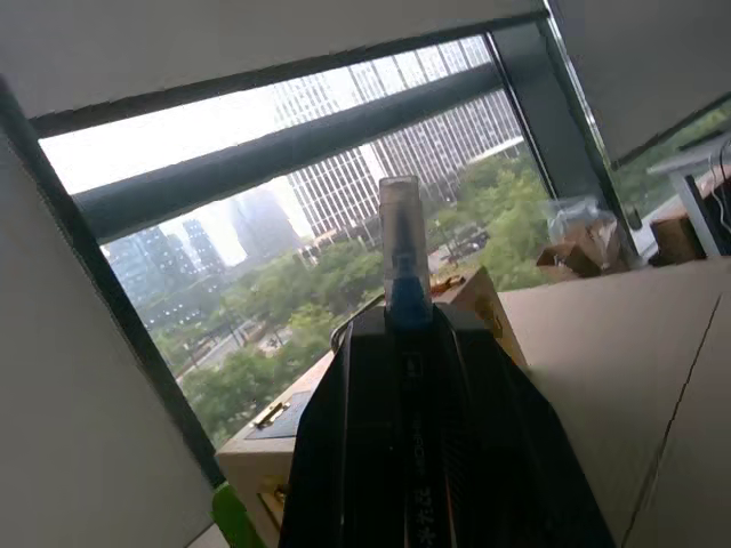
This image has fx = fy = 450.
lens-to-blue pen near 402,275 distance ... 3.5 inches
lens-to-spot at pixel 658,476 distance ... 10.8 inches
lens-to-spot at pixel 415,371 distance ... 3.2 inches
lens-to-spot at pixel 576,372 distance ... 16.4 inches
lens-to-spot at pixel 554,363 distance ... 17.7 inches
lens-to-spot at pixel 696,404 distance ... 12.5 inches
